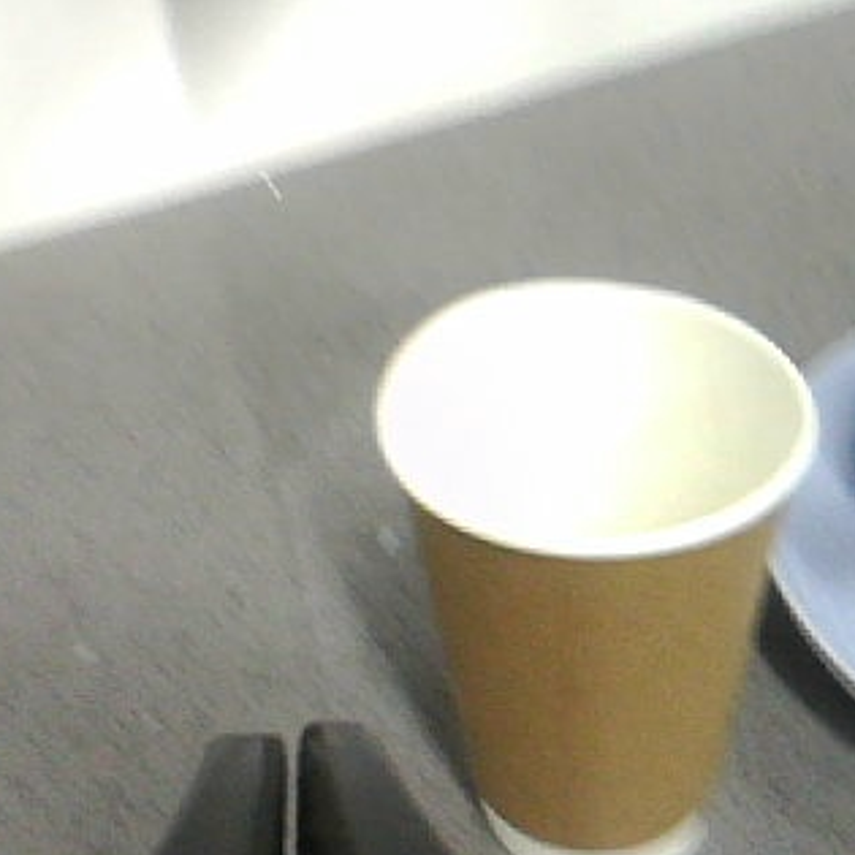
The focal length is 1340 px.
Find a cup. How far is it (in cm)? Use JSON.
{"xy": [598, 443], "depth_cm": 33.0}
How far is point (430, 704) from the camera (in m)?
0.392
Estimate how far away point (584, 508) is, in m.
0.335
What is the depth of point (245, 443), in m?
0.499
